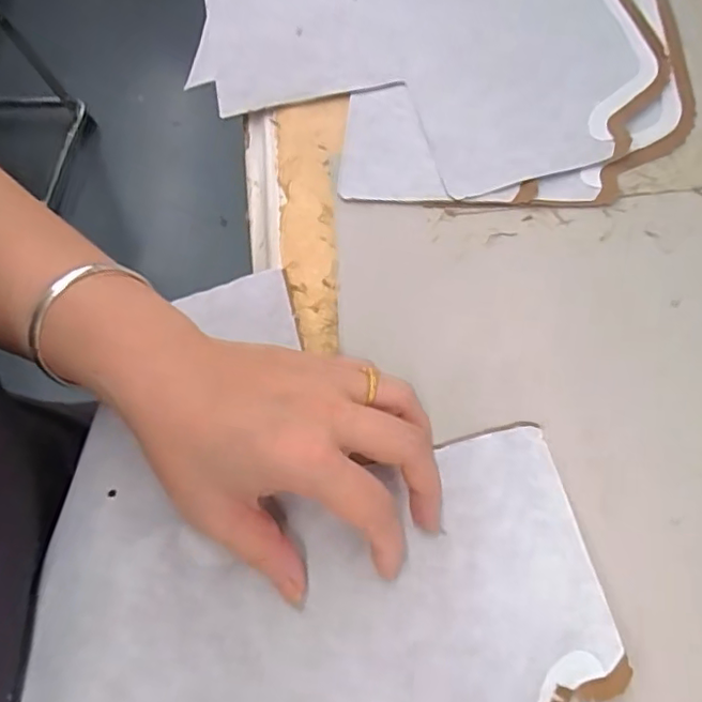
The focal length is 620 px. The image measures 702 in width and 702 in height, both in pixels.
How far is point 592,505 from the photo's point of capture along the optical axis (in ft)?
0.97

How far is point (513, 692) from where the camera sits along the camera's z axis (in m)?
0.27

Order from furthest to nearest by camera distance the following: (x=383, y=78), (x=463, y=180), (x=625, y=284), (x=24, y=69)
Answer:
(x=24, y=69)
(x=383, y=78)
(x=463, y=180)
(x=625, y=284)

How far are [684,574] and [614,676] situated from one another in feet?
0.19

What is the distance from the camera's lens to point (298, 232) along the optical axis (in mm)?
380

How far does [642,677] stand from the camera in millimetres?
266

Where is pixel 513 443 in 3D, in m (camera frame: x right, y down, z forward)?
(0.084, 0.047, 0.313)

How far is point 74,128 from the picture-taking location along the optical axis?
1.46m

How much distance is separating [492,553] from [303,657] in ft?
0.31

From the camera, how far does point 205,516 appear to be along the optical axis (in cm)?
26.6

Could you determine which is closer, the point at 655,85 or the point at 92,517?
the point at 92,517

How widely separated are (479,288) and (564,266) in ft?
0.17

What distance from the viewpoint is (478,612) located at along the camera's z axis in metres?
0.28

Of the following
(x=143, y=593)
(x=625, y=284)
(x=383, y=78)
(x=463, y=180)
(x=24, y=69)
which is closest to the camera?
(x=143, y=593)

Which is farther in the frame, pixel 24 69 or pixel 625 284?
pixel 24 69

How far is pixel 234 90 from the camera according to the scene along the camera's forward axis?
1.422ft

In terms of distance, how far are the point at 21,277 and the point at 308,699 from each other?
0.22 metres

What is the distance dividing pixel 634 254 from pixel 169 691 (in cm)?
31.9

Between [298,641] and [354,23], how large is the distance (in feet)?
1.36

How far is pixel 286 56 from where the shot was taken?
1.447ft

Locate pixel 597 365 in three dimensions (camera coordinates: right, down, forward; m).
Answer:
(0.135, 0.008, 0.327)

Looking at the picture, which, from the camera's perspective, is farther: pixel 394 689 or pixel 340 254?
pixel 340 254

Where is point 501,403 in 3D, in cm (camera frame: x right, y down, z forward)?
(8.0, 2.7, 32.0)
